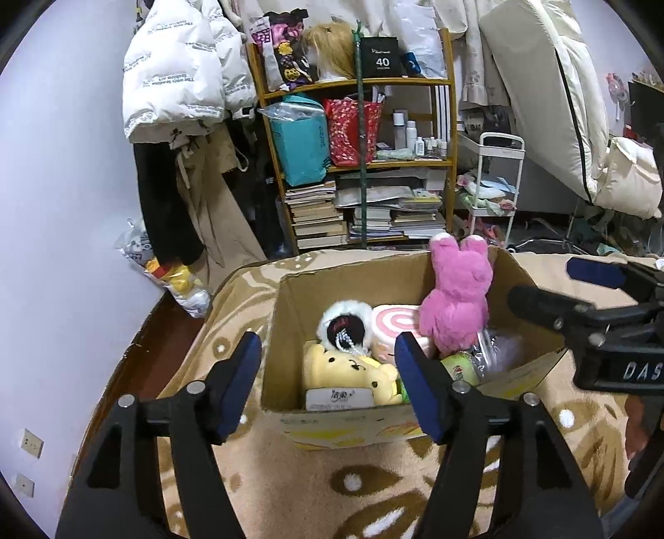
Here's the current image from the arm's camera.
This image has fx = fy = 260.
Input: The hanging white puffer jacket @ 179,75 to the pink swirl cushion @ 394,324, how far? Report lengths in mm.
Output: approx. 705 mm
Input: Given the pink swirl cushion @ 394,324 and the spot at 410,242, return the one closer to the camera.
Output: the pink swirl cushion @ 394,324
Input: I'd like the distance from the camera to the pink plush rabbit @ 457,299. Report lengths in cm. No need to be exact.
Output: approx. 20 cm
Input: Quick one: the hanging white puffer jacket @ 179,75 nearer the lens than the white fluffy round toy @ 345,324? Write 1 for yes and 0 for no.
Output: 0
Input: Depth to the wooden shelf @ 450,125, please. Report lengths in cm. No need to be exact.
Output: approx. 75 cm
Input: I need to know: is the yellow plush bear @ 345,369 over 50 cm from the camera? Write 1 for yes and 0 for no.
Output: 0
